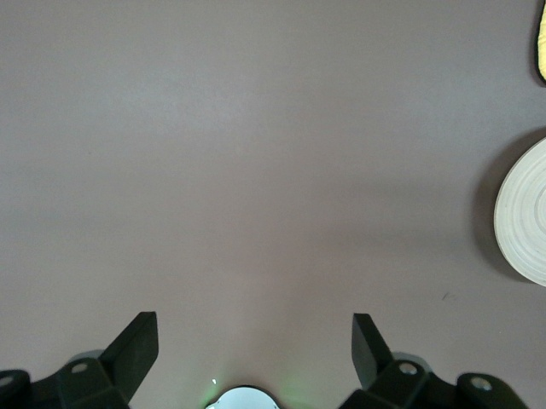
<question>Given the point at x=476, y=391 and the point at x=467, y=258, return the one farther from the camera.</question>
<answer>the point at x=467, y=258</answer>
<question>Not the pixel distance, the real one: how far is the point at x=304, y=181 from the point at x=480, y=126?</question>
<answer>32.7 cm</answer>
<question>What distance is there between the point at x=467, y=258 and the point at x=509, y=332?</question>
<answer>18.6 cm</answer>
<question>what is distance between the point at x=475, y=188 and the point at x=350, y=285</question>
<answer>29.5 cm</answer>
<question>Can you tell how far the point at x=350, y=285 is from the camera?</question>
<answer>65.9 cm</answer>
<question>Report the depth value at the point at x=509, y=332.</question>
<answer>66.1 cm</answer>
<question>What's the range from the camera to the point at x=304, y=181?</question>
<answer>62.0 cm</answer>
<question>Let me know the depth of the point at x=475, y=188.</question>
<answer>60.6 cm</answer>
